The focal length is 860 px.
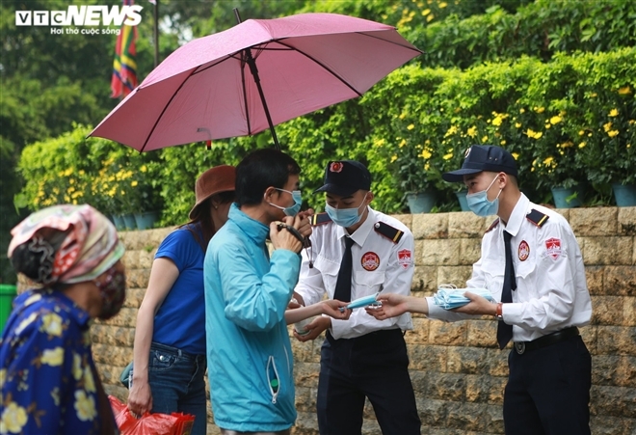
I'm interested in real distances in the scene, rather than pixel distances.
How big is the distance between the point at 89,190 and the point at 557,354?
880 centimetres

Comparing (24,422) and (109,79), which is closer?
(24,422)

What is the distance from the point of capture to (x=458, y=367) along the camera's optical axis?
681cm

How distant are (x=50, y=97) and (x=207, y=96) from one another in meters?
15.3

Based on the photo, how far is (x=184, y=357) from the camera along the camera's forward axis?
4.39 m

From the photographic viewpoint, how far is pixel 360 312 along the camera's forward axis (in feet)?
15.8

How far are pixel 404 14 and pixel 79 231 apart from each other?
8949mm

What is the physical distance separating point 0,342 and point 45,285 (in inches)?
8.4

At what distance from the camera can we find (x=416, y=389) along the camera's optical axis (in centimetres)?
707

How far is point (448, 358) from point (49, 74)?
17.8 m

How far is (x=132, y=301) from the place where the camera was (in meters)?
10.2

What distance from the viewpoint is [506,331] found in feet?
14.9

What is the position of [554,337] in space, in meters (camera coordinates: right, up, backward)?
(1.19, -0.60, -4.36)

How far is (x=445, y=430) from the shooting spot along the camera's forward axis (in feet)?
22.3

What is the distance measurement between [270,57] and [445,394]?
3146 mm

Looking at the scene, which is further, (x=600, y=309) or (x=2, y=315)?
(x=2, y=315)

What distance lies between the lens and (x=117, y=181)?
11297 millimetres

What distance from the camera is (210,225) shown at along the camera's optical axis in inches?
181

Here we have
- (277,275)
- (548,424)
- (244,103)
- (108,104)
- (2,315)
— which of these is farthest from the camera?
(108,104)

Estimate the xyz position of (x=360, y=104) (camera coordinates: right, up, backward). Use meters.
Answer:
(0.43, 1.14, -8.73)

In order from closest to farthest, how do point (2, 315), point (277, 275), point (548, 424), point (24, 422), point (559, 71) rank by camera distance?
point (24, 422), point (277, 275), point (548, 424), point (559, 71), point (2, 315)

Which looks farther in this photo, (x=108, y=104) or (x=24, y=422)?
(x=108, y=104)

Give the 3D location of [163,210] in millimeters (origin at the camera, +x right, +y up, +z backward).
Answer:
(-1988, 87, -11086)
